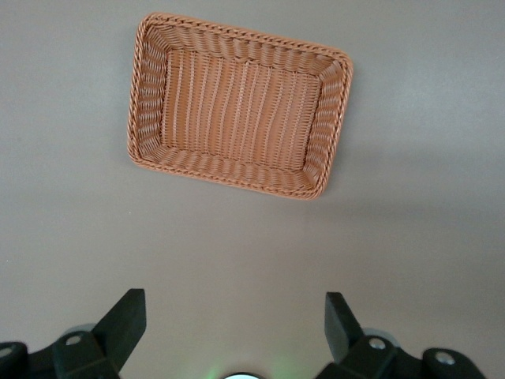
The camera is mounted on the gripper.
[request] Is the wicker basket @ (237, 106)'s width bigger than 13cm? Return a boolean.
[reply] True
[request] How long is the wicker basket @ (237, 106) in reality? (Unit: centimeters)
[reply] About 34.2cm.
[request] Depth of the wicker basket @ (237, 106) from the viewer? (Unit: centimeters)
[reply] About 54.4cm.
